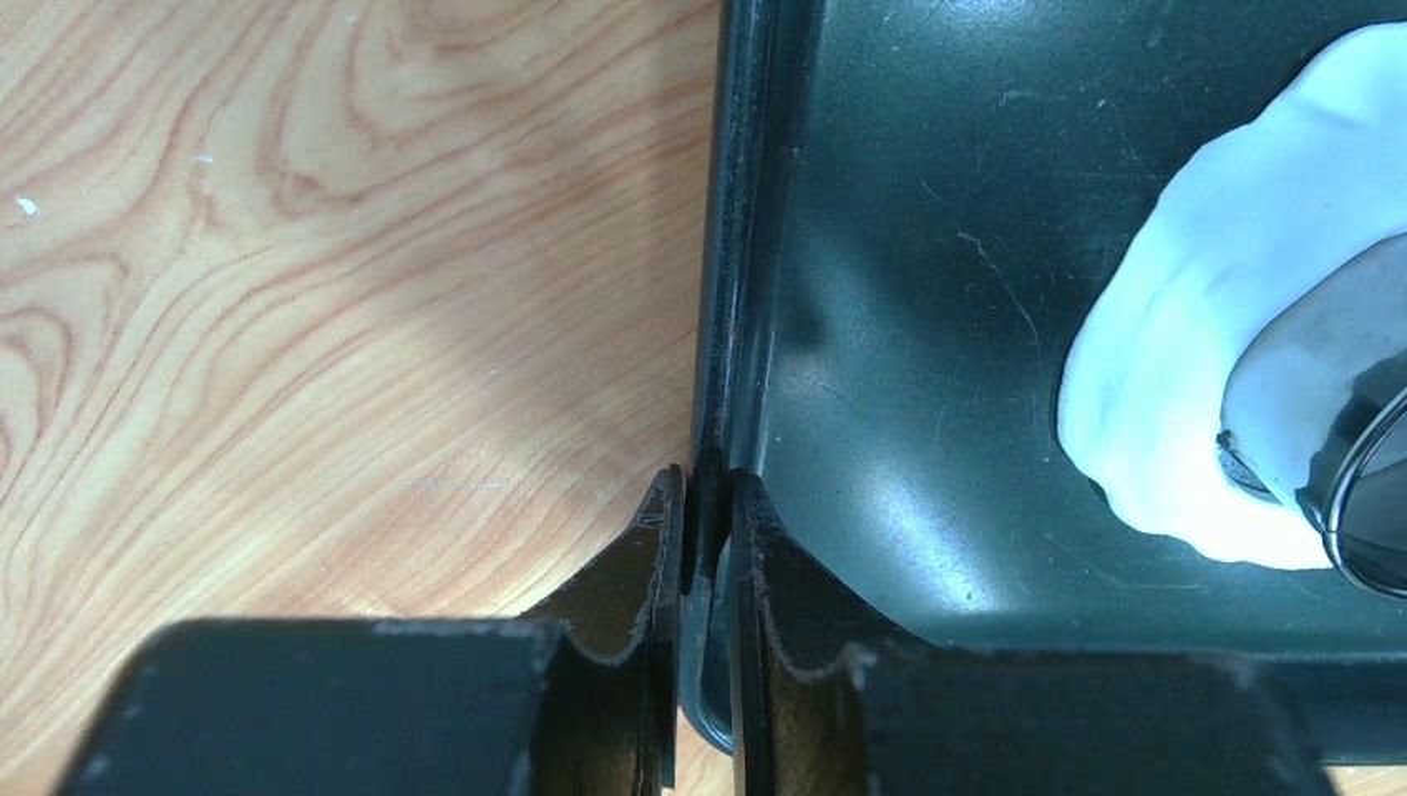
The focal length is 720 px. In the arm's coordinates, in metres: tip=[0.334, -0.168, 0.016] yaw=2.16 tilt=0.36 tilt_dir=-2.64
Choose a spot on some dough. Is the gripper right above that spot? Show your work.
Dough: pixel (1281, 199)
Spot straight below the gripper: (709, 464)
Error right in the image ~ 0.104 m
Error up in the image ~ 0.059 m
Image right, in the arm's axes = (cos(yaw), sin(yaw)) = (cos(2.16), sin(2.16)) = (-0.556, 0.831)
Image up, in the arm's axes = (-sin(yaw), cos(yaw)) = (-0.831, -0.556)
Move = error right * image right + error up * image up = 0.104 * (-0.556, 0.831) + 0.059 * (-0.831, -0.556) = (-0.107, 0.054) m
Target = tip + move = (0.334, -0.168) + (-0.107, 0.054) = (0.227, -0.114) m
Length of the move = sqrt((-0.107)**2 + 0.054**2) = 0.120 m
Lined up (within 0.02 m)? 0.120 >= 0.02, so no
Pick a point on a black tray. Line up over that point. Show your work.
Black tray: pixel (959, 136)
Spot straight below the gripper: (709, 464)
Error right in the image ~ 0.043 m
Error up in the image ~ 0.069 m
Image right, in the arm's axes = (cos(yaw), sin(yaw)) = (cos(2.16), sin(2.16)) = (-0.556, 0.831)
Image up, in the arm's axes = (-sin(yaw), cos(yaw)) = (-0.831, -0.556)
Move = error right * image right + error up * image up = 0.043 * (-0.556, 0.831) + 0.069 * (-0.831, -0.556) = (-0.081, -0.003) m
Target = tip + move = (0.334, -0.168) + (-0.081, -0.003) = (0.253, -0.171) m
Length of the move = sqrt((-0.081)**2 + (-0.003)**2) = 0.081 m
Already lined up (within 0.02 m)? 0.081 >= 0.02, so no
